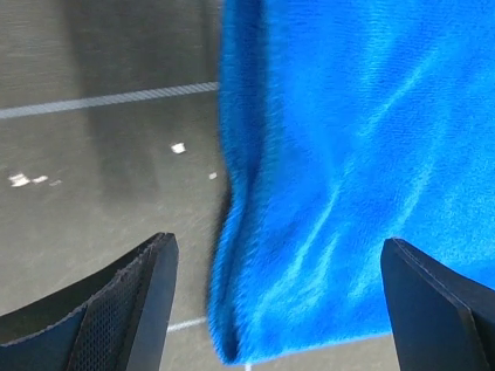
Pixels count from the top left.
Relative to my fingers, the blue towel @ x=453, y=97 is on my right.
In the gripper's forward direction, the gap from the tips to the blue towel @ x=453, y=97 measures 0.05 meters.
